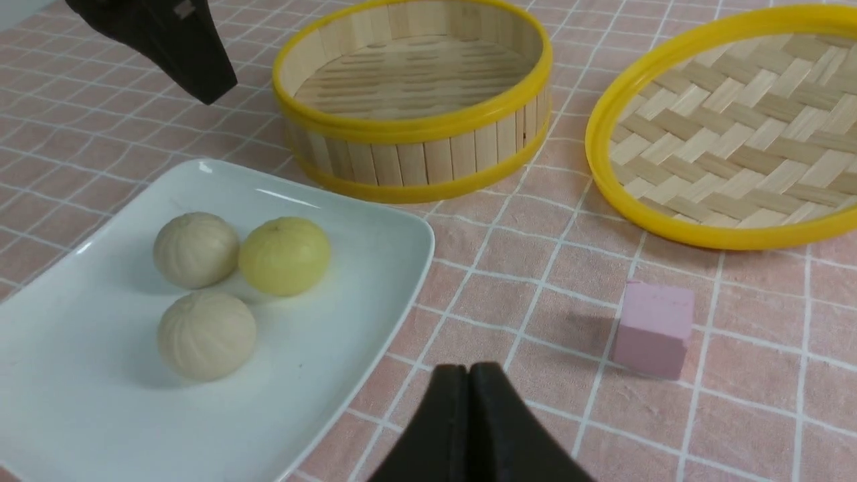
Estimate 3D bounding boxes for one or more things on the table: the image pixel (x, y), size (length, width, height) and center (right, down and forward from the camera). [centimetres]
pink block: [653, 333], [3.6, 3.4, 3.6], [11.9, 4.9, 32.2] cm

